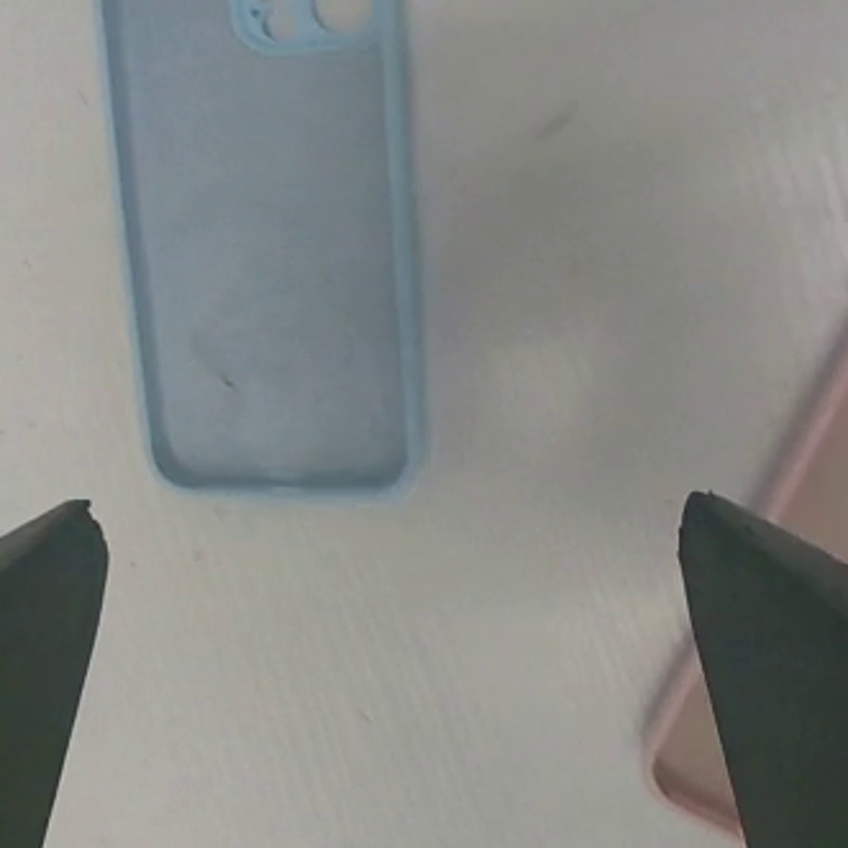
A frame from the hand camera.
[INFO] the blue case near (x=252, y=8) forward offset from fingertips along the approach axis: 7 inches
